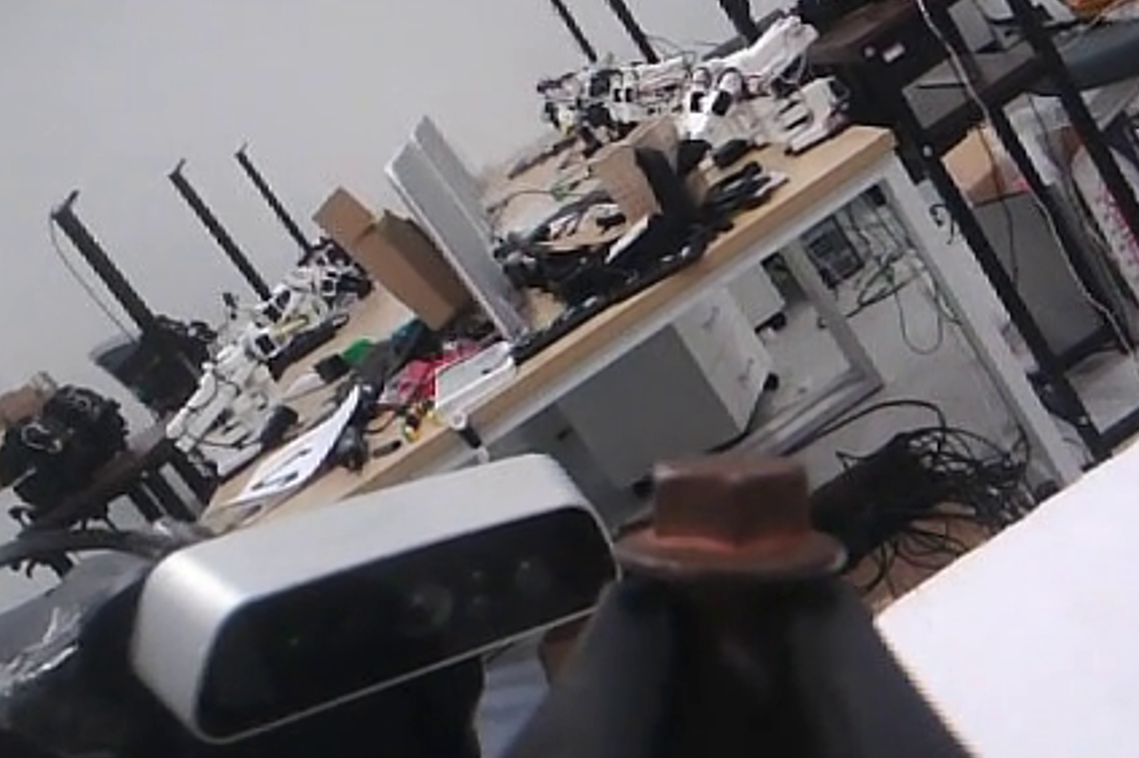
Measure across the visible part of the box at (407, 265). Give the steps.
True size ≈ 28.6 cm
Edges: (334, 192), (456, 313)
Apparent size = √((456 - 334)² + (313 - 192)²) = 172 px
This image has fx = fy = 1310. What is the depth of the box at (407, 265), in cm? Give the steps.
Distance from the camera = focal length × true size / apparent size = 1310 × 28.6 / 172 = 217.8 cm
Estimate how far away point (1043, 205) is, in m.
2.438
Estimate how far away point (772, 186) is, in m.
1.913
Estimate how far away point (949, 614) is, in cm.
71.1
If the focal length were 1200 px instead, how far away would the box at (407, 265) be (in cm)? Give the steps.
Distance from the camera = focal length × true size / apparent size = 1200 × 28.6 / 172 = 199.5 cm
